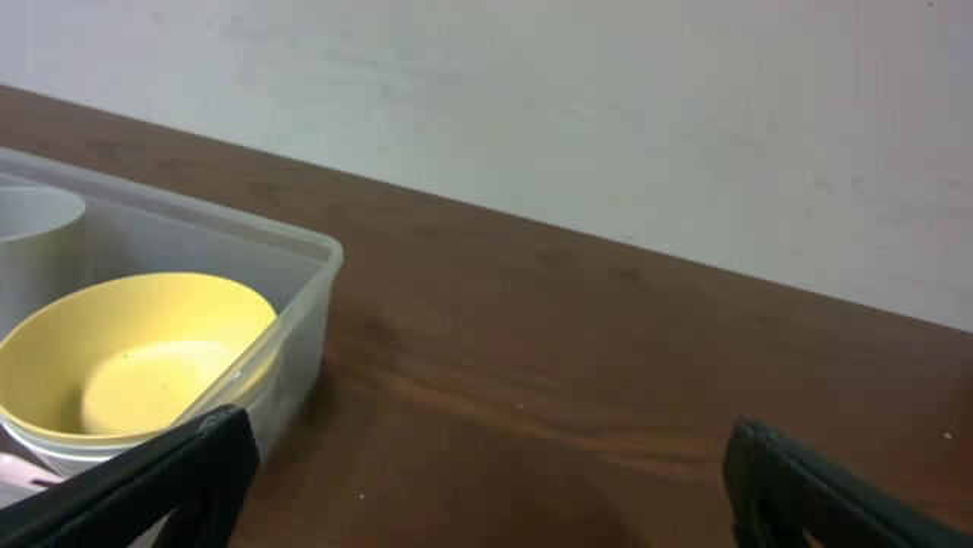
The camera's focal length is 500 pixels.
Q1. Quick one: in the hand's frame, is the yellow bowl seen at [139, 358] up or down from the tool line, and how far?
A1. down 7.9 centimeters

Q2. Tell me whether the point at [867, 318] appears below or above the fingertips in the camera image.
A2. above

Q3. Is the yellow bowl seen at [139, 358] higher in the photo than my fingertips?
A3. yes

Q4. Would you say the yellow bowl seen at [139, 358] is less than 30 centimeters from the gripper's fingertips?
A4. yes

